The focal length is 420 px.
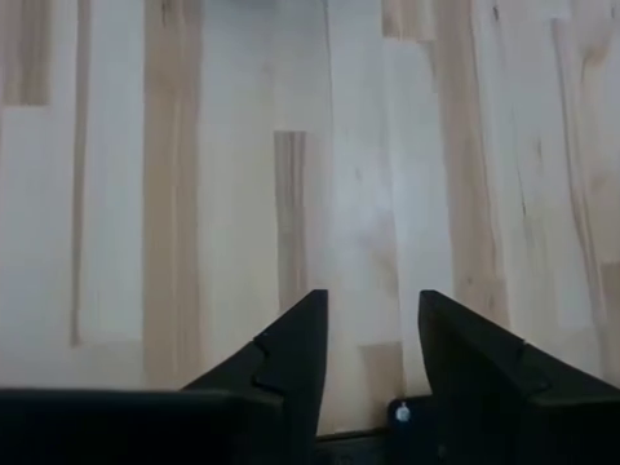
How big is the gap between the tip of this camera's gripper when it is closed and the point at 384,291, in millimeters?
203

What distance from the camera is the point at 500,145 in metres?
0.33

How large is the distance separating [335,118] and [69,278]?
21.4cm

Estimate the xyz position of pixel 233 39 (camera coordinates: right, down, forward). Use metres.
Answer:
(-0.057, -0.144, 0.316)

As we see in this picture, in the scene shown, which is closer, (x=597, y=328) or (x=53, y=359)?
(x=53, y=359)

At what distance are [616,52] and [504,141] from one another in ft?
0.49

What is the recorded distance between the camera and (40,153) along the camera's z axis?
288 millimetres

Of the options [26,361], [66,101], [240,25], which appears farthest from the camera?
[240,25]

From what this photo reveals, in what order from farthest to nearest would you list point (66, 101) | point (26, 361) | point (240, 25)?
point (240, 25) > point (66, 101) > point (26, 361)

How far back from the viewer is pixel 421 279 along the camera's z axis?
31.1 centimetres

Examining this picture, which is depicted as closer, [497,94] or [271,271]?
[271,271]

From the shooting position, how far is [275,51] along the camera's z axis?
0.32 m

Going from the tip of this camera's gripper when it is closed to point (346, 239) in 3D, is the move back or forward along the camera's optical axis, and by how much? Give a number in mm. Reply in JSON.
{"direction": "forward", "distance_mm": 199}

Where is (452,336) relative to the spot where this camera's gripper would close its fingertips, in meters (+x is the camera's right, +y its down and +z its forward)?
(0.011, 0.001, -0.029)

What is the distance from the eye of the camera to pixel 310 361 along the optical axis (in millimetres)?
75

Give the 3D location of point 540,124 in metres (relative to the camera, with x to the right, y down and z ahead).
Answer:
(0.194, -0.091, 0.341)

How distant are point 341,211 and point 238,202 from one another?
7.5cm

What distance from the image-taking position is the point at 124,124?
29.8cm

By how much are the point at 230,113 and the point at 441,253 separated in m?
0.19

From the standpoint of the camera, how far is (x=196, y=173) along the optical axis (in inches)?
11.80

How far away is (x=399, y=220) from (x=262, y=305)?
0.390 ft

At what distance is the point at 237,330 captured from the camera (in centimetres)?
28.9

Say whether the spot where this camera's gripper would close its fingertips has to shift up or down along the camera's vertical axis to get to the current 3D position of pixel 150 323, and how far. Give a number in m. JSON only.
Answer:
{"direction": "down", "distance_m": 0.041}

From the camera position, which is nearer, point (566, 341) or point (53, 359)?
point (53, 359)

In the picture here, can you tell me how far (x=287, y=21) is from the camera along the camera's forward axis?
0.32 meters

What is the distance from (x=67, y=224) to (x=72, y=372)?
96 mm

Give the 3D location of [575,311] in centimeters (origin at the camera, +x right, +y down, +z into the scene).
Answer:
(21.4, 6.4, 32.4)
